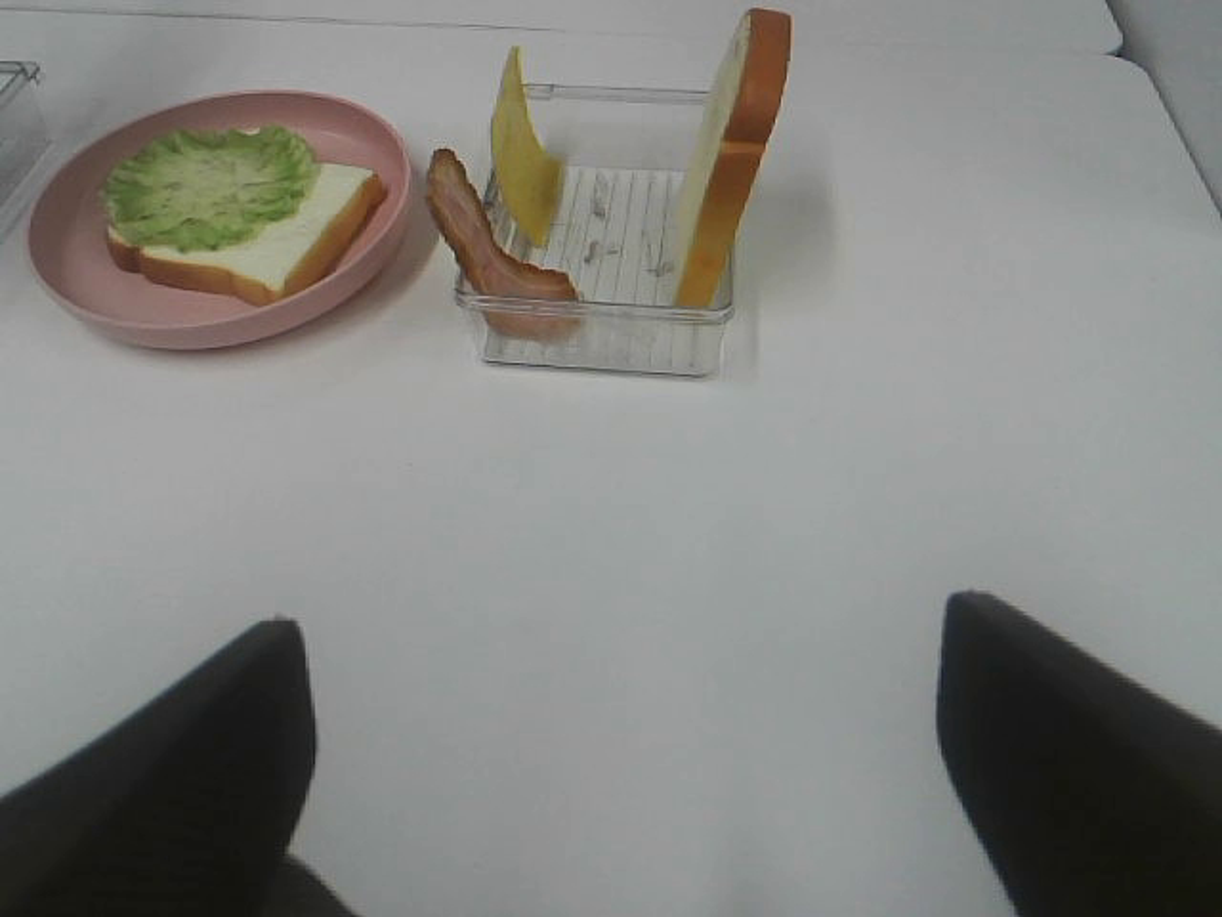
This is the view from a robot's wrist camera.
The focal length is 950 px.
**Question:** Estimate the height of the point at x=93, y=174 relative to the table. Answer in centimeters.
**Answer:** Its height is 2 cm.

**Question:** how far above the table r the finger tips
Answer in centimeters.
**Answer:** I'd estimate 24 cm.

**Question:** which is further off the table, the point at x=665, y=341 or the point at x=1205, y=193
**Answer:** It's the point at x=665, y=341.

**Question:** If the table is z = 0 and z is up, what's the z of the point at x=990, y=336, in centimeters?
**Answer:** It's 0 cm up.

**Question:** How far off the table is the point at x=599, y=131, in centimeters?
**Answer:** Its height is 2 cm.

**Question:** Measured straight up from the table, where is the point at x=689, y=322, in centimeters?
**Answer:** It's 4 cm up.

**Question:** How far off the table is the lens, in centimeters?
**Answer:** It's 35 cm up.

